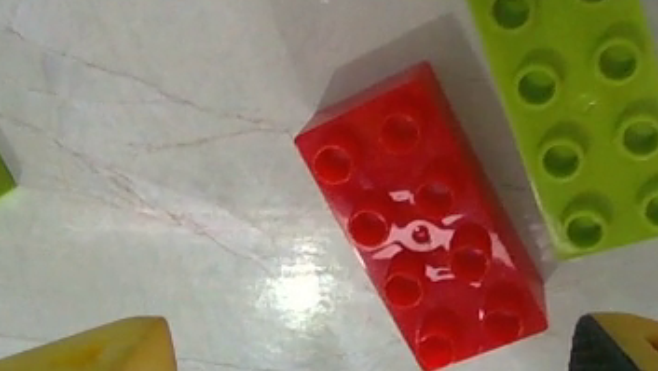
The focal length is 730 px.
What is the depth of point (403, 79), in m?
0.160
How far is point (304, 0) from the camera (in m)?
0.173
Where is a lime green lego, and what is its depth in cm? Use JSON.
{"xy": [560, 15], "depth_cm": 14.6}
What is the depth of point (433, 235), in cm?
15.9
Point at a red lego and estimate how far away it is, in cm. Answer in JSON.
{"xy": [394, 164], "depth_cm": 15.8}
